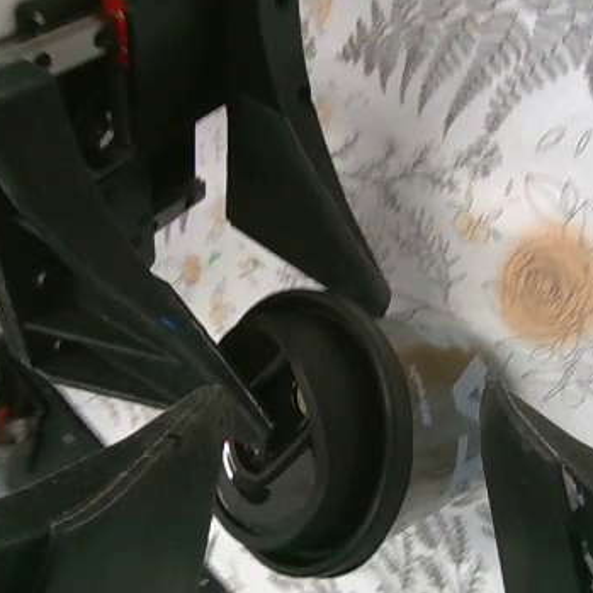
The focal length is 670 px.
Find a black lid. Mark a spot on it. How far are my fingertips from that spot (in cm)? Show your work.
Where the fingertips would meet: at (352, 401), depth ~ 14.9 cm
Black lid: at (311, 502), depth ~ 18.2 cm
Ahead = object depth - fingertip depth = 18.2 - 14.9 = 3.3 cm
Right of the fingertips ~ -1.2 cm
Down from the fingertips ~ 3.2 cm
Distance = sqrt(ahead**2 + right**2 + down**2) = sqrt(3.3**2 + (-1.2)**2 + 3.2**2) = 4.8 cm
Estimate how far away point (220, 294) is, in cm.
39.6
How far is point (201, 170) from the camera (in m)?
0.41
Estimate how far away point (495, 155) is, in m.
0.27
